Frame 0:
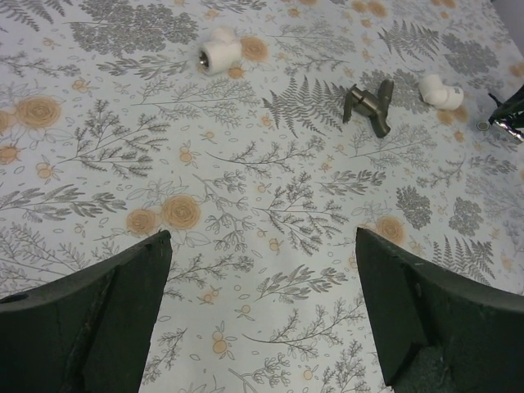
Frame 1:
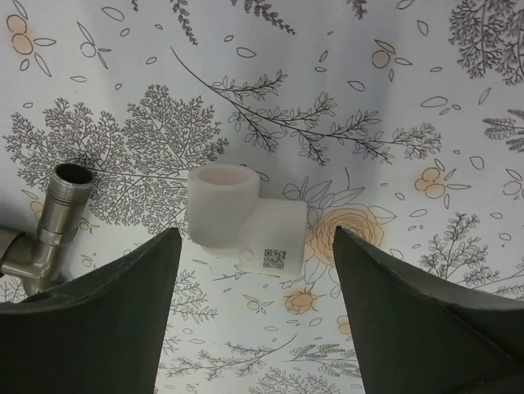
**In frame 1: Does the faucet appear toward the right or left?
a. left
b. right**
a

